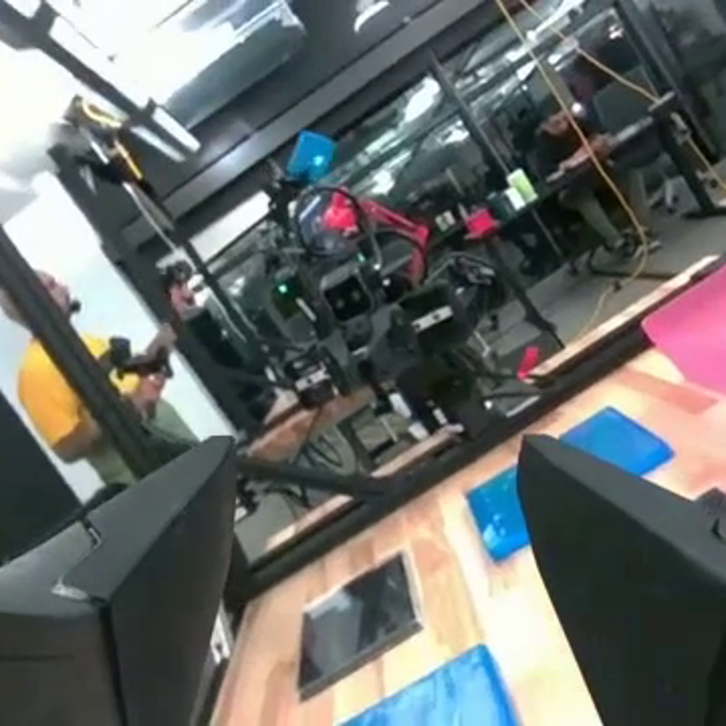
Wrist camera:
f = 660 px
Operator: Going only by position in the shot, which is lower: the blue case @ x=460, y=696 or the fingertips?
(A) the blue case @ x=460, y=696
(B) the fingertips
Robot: A
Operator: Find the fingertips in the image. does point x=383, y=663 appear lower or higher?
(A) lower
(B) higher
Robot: A
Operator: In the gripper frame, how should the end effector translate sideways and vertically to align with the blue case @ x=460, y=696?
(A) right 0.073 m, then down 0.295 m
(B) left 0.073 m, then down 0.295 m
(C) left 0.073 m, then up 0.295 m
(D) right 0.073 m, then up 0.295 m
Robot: A
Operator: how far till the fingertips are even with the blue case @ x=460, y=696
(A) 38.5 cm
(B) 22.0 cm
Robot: B
